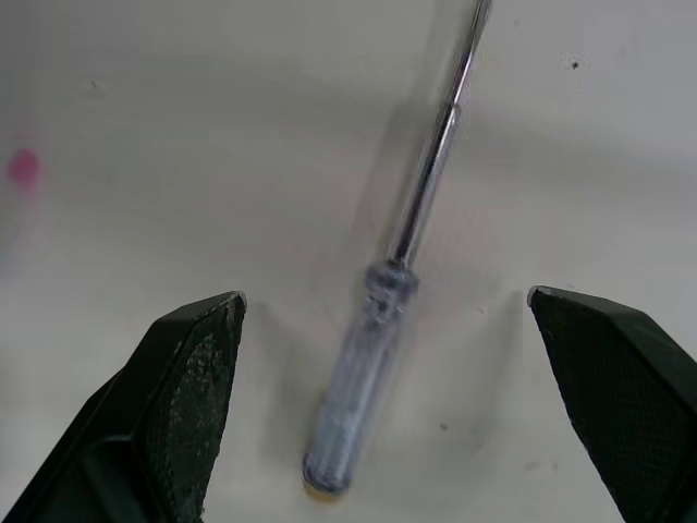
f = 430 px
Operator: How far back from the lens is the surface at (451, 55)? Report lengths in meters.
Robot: 0.091 m
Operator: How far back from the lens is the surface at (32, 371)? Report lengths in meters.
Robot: 0.111 m
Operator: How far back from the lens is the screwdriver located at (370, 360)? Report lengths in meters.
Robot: 0.108 m
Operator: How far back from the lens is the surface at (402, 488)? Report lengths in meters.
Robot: 0.118 m
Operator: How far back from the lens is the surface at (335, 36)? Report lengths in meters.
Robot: 0.091 m
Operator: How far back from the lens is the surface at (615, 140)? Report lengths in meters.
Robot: 0.095 m
